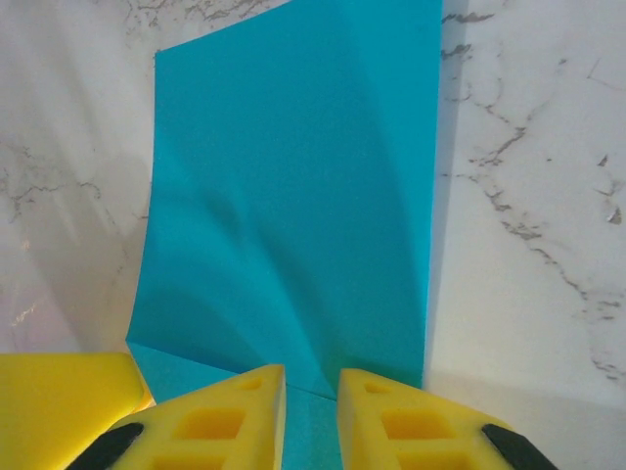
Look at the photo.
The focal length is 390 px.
[request] how far is it the paper seen at (293, 196) to pixel (395, 122)
Answer in cm. Roughly is fine.
[reply] around 3 cm
[request] 5 cm: is the paper seen at (293, 196) farther than that from the camera? (yes/no)
[reply] yes
[request] Pixel (67, 276) or pixel (492, 410), which one's closer?
[reply] pixel (492, 410)
[request] How far is pixel (67, 276) from pixel (492, 410)? Answer in cm. Roughly is fine.
[reply] around 17 cm
[request] Is pixel (395, 122) less than 6 cm out from the lens? (yes/no)
[reply] no
